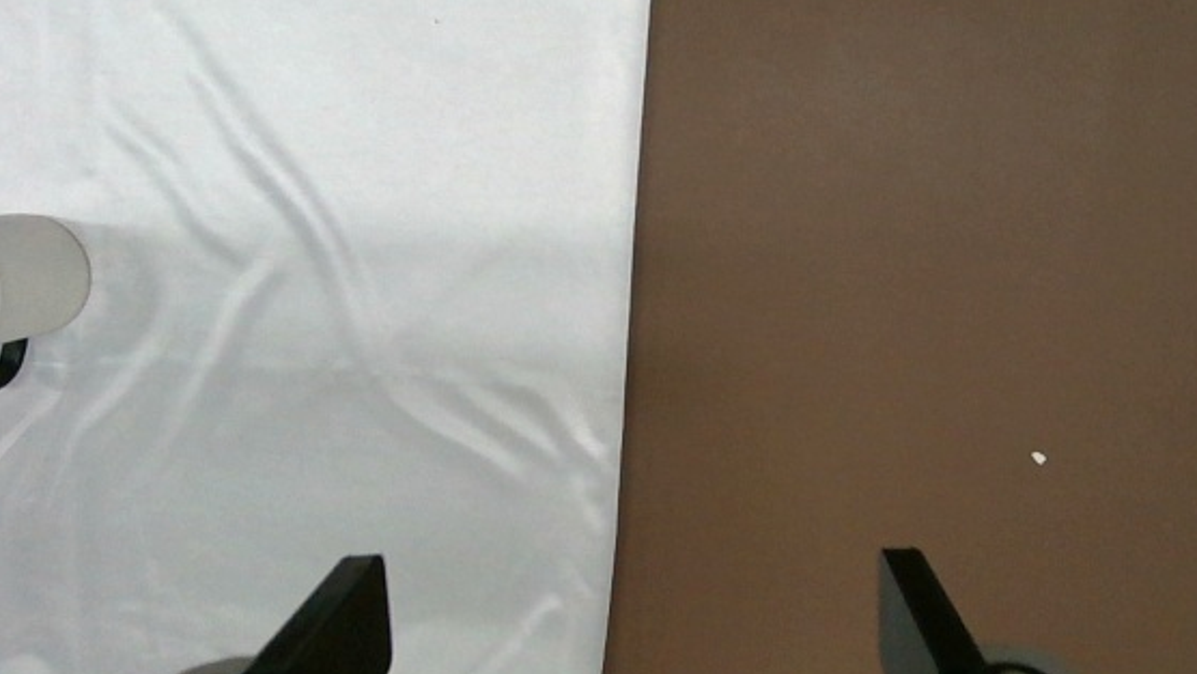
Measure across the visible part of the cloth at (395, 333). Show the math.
Physical span ≈ 40.1 cm
Edge pixels: (83, 313), (625, 349)
Span in the image = √((625 - 83)² + (349 - 313)²) = 543 px
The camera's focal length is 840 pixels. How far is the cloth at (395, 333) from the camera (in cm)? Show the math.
Depth = focal length × physical span / span in the image = 840 × 40.1 / 543 = 62.0 cm
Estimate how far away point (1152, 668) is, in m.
0.609
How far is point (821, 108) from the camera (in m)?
0.575
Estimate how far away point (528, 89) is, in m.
0.581
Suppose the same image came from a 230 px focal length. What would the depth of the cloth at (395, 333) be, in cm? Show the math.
Depth = focal length × physical span / span in the image = 230 × 40.1 / 543 = 17.0 cm
